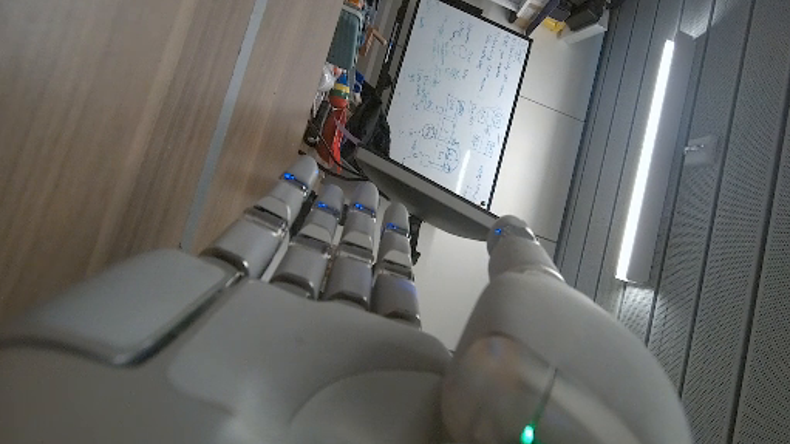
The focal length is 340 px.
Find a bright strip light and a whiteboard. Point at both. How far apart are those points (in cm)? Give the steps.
Bright strip light: pixel (645, 164), depth: about 170.8 cm
Whiteboard: pixel (461, 95), depth: about 190.6 cm
Gap across the image: about 97.0 cm
Depth gap = 190.6 - 170.8 = 19.8 cm
Straight-line distance = sqrt(gap across the image^2 + depth gap^2) = sqrt(97.0^2 + 19.8^2) = 99.0 cm
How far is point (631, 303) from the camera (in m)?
1.759
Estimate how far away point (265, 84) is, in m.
0.318
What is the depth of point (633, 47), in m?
2.120
